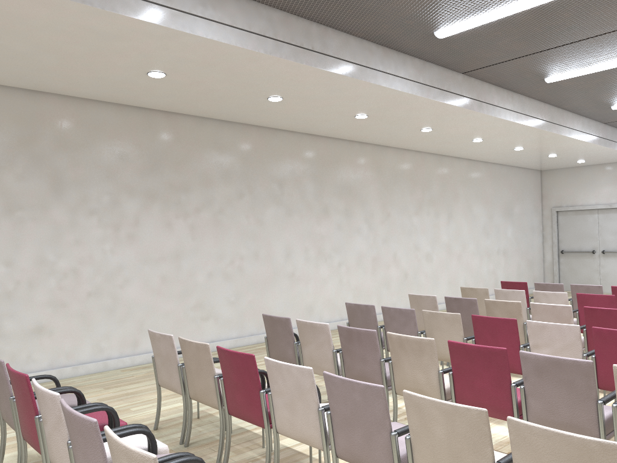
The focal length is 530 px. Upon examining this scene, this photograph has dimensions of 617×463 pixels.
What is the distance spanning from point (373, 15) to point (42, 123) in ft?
13.6

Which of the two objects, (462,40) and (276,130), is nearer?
(462,40)

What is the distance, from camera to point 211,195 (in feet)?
26.5

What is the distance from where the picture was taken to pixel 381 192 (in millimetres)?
10747

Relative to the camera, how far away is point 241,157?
8.48 metres

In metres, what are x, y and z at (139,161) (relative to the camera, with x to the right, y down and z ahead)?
(-2.32, -0.97, 7.33)

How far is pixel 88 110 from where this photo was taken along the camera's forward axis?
22.6ft

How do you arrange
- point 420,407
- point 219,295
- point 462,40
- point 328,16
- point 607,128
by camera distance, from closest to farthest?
point 420,407
point 328,16
point 462,40
point 219,295
point 607,128

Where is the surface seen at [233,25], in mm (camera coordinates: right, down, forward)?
(-716, -1973, 5097)

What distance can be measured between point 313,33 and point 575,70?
429 centimetres

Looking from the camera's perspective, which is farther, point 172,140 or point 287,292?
point 287,292

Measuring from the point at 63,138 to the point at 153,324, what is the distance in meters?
2.72

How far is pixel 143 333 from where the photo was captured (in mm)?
7301

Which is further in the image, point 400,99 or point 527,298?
point 527,298

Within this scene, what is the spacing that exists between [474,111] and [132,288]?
5560mm

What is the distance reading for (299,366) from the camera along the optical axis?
10.4ft

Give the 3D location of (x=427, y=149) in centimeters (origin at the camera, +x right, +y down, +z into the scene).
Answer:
(254, -175, 1140)

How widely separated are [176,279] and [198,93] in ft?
8.68

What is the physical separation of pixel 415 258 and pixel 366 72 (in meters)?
5.87

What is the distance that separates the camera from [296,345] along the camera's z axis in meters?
5.16

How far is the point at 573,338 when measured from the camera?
14.4ft

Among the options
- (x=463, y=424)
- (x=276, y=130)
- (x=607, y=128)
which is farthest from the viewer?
(x=607, y=128)

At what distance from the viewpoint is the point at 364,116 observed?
26.6ft
